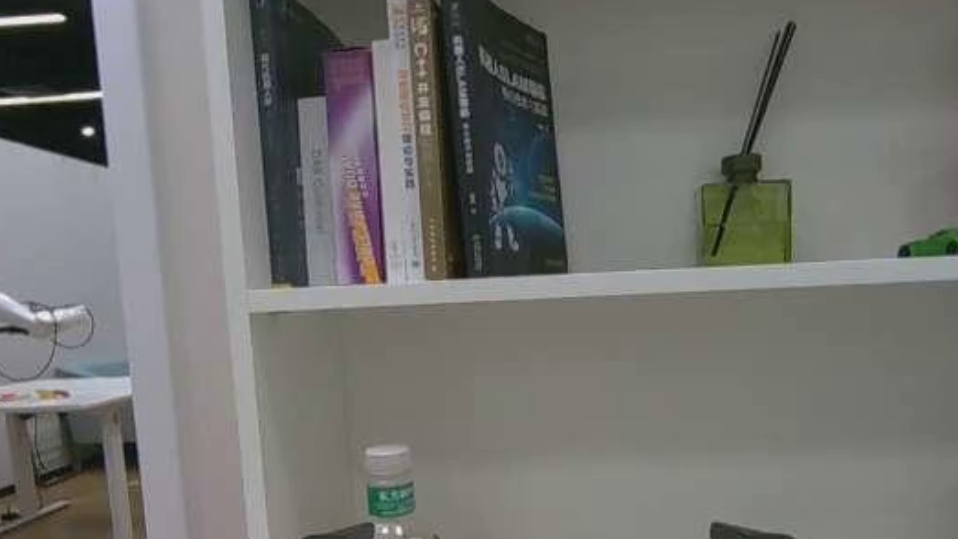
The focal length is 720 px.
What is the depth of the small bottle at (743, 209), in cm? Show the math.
True size ≈ 9.1 cm
Endpoints: (700, 209), (790, 209)
Size in the image = 790 - 700 = 90 px
Depth = focal length * true size / size in the image = 720 * 9.1 / 90 = 72.8 cm
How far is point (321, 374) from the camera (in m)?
0.76
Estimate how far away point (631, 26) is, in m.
0.76
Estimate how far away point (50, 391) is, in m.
3.31
